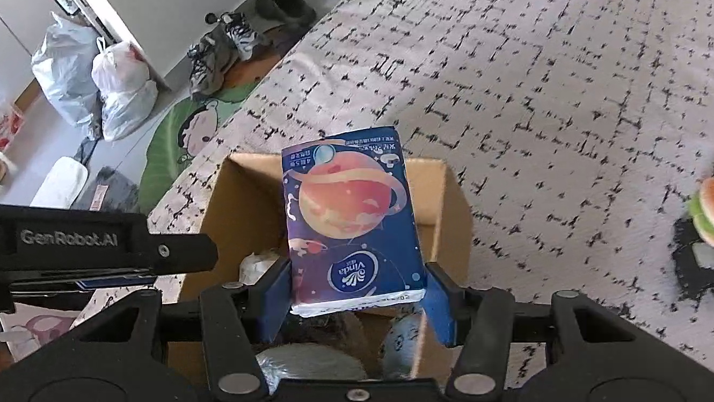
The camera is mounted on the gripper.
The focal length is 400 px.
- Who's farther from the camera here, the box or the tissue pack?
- The box
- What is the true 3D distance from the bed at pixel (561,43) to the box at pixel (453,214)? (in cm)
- 26.4 cm
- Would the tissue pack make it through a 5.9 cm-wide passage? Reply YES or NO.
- YES
